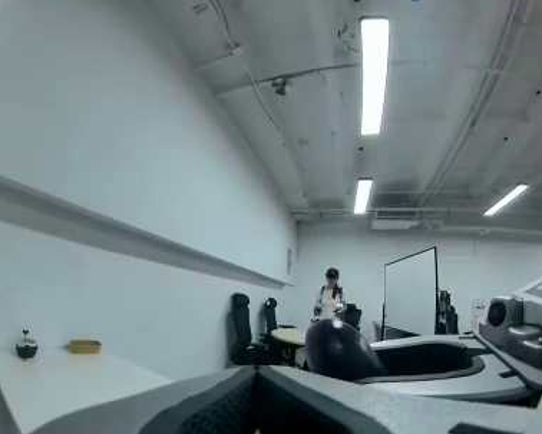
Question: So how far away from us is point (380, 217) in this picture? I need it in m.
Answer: Around 4.29 m.

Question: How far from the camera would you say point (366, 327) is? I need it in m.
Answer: Around 4.02 m.

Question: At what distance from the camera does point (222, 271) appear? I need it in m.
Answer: Around 2.31 m.

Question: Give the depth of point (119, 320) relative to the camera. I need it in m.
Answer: Around 1.07 m.

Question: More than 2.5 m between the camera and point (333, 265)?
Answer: Yes.

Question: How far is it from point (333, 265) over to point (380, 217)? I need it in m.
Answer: Around 1.47 m.

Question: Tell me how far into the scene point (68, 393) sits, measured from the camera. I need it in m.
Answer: Around 0.39 m.

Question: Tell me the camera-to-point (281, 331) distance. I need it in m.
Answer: Around 2.38 m.

